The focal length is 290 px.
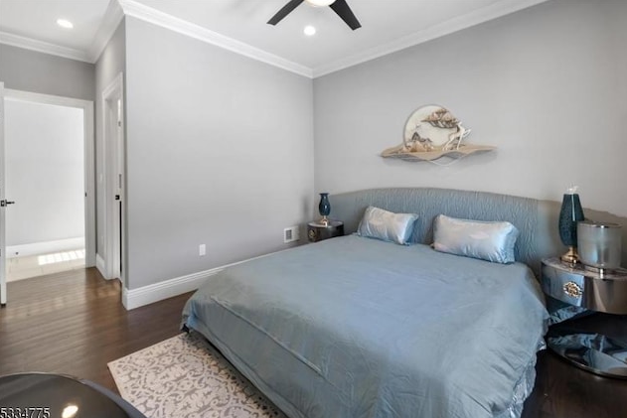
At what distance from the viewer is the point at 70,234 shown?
17.1 feet

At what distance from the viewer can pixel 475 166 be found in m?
2.90

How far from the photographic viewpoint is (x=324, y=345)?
133 cm

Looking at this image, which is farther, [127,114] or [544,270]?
[127,114]

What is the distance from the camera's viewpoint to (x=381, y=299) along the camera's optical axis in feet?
5.34

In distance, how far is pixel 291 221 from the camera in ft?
13.9

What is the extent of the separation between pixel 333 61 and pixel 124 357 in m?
3.92

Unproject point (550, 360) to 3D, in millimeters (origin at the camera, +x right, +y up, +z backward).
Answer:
(1606, -1027, -1979)

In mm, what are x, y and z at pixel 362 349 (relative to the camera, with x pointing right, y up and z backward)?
(205, -590, -1227)

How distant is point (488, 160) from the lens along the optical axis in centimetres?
282

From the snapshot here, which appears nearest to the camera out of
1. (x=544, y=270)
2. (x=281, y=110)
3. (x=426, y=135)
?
(x=544, y=270)

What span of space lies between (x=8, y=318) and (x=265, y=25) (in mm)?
3602

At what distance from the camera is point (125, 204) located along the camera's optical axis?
2.72 metres

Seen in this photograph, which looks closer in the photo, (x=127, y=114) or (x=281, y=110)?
(x=127, y=114)

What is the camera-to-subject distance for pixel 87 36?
10.5 feet

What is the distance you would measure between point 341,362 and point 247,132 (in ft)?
9.85

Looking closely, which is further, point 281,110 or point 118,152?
point 281,110

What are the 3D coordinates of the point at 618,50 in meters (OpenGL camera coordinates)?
(2.25, 1.17, -2.16)

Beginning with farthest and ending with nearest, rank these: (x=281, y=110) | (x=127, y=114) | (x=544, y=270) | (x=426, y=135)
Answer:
(x=281, y=110)
(x=426, y=135)
(x=127, y=114)
(x=544, y=270)

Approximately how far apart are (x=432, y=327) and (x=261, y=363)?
91 cm

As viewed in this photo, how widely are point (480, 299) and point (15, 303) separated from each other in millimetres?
4039

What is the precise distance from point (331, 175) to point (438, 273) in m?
2.44

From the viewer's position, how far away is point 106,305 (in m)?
2.84
